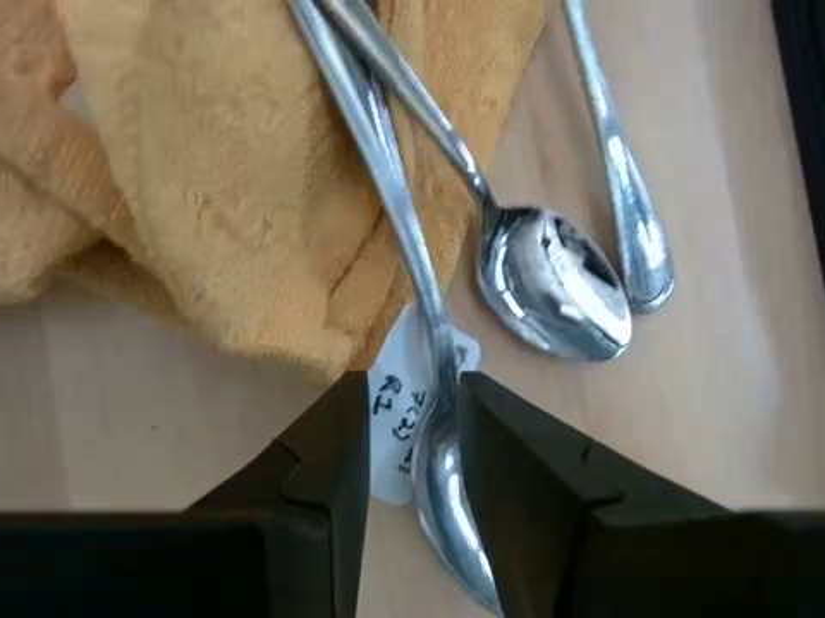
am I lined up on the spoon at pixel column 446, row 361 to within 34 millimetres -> Yes
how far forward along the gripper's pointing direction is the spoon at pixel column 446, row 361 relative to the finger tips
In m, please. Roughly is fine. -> Approximately 0.04 metres
